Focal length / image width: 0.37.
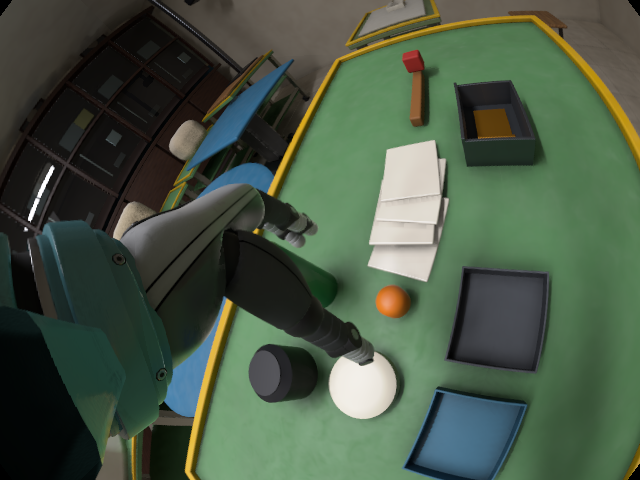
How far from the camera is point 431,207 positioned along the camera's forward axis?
0.891ft

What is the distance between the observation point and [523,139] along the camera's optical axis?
0.186 meters

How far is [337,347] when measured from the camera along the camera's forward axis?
114 millimetres

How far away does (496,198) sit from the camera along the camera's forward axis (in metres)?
0.233

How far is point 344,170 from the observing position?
1.373ft

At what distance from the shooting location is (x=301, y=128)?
0.560m

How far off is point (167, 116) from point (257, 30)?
2.002m

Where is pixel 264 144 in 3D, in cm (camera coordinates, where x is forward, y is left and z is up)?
(184.6, 47.1, 81.0)

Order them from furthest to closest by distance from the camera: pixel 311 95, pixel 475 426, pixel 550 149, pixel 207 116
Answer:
1. pixel 311 95
2. pixel 207 116
3. pixel 550 149
4. pixel 475 426

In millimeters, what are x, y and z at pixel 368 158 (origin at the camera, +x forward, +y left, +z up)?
(395, -86, 145)

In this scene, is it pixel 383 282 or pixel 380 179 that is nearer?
pixel 383 282

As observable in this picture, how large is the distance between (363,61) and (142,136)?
3.306 m

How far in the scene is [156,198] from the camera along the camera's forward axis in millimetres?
2723

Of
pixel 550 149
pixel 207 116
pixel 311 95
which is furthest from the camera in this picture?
pixel 311 95

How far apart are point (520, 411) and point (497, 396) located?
0.032 m

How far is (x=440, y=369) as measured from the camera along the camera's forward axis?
0.658 feet

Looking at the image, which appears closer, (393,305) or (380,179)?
(393,305)

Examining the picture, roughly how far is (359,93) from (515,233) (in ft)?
1.622

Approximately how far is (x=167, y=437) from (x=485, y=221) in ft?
6.683

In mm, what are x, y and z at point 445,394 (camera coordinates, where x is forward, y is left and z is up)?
(182, -130, -160)

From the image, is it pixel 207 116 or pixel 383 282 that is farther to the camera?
pixel 207 116

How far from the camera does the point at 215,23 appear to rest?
8.159ft

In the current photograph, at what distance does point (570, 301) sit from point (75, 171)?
379.8 cm
